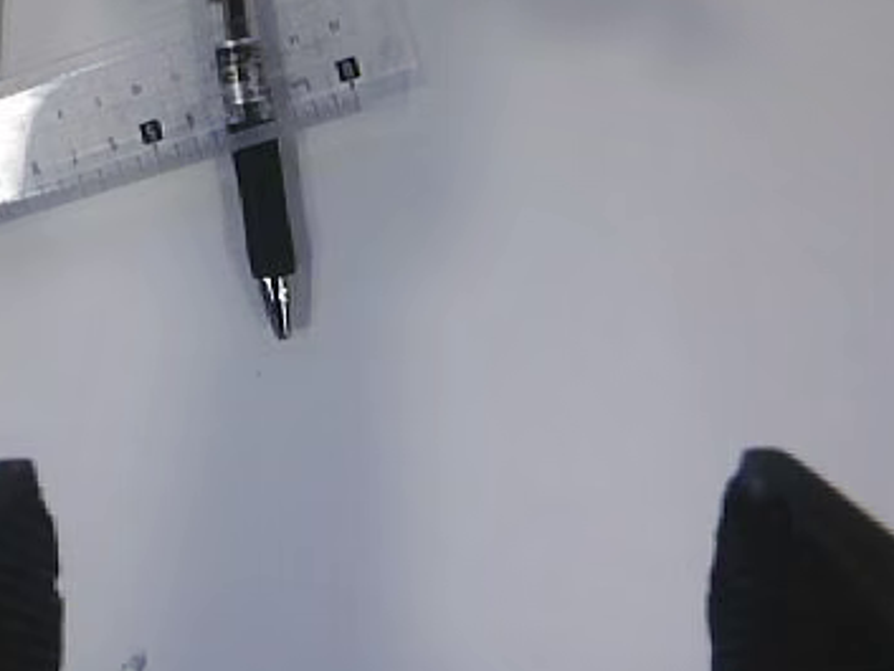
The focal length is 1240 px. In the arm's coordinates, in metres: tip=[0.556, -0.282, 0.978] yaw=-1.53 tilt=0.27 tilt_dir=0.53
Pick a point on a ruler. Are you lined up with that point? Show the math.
Ruler: pixel (125, 112)
Where the gripper would land: (457, 193)
Offset right in the picture ≈ -0.080 m
Offset up in the picture ≈ 0.019 m
Picture right, in the arm's axes = (cos(yaw), sin(yaw)) = (cos(-1.53), sin(-1.53)) = (0.041, -0.999)
Picture up, in the arm's axes = (-sin(yaw), cos(yaw)) = (0.999, 0.041)
Move = offset right × picture right + offset up × picture up = -0.080 × (0.041, -0.999) + 0.019 × (0.999, 0.041) = (0.016, 0.081) m
New position = tip + move = (0.556, -0.282) + (0.016, 0.081) = (0.572, -0.201) m
Length of the move = √(0.016² + 0.081²) = 0.083 m
Lined up (within 0.02 m)? 0.083 ≥ 0.02, so no
